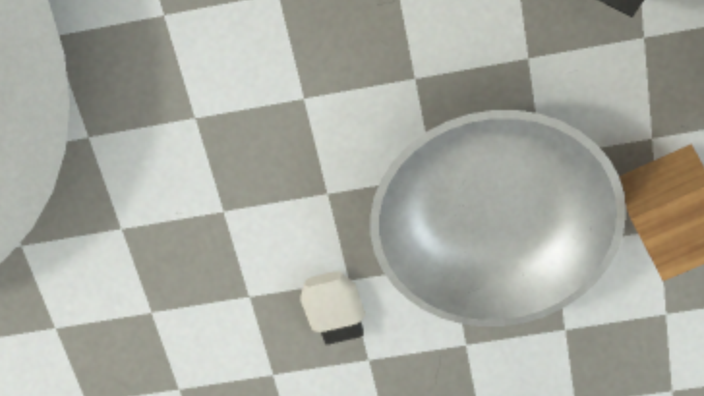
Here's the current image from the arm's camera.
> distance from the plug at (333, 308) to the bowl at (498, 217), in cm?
6.9cm.
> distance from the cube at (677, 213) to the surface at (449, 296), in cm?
8.5cm.
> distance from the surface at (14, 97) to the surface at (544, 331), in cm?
21.1cm.
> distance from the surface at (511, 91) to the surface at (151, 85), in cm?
12.1cm.
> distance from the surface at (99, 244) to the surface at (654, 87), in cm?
20.4cm.
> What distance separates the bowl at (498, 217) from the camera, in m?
0.393m.
